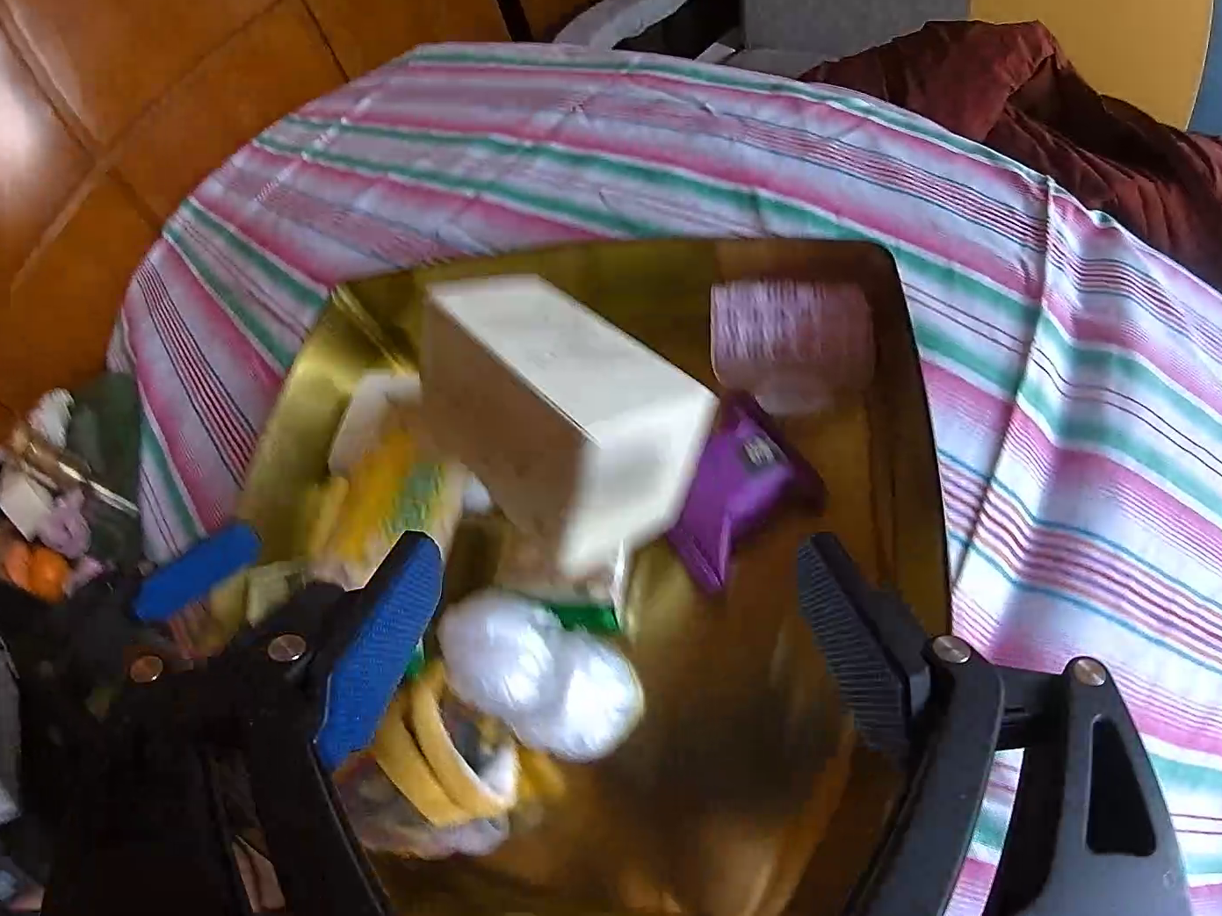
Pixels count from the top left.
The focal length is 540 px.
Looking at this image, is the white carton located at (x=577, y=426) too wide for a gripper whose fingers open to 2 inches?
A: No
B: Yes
B

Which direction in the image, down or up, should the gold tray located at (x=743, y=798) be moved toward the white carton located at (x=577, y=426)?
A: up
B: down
A

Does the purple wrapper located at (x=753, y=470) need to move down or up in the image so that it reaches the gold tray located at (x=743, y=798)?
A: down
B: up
A

